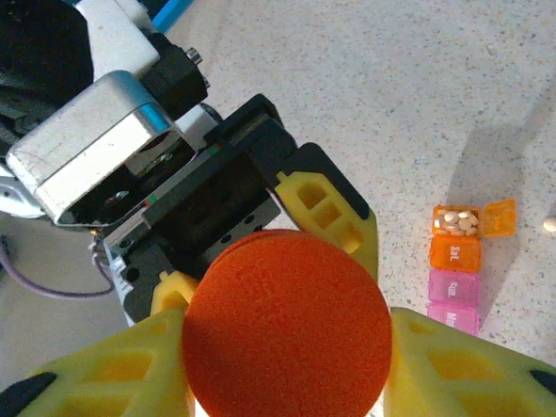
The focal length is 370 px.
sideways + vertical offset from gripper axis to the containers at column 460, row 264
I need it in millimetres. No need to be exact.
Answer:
right 147 mm and down 119 mm
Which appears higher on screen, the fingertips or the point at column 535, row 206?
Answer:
the point at column 535, row 206
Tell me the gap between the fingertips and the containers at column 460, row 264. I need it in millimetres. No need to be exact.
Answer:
265 mm
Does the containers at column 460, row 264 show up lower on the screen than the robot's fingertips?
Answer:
no
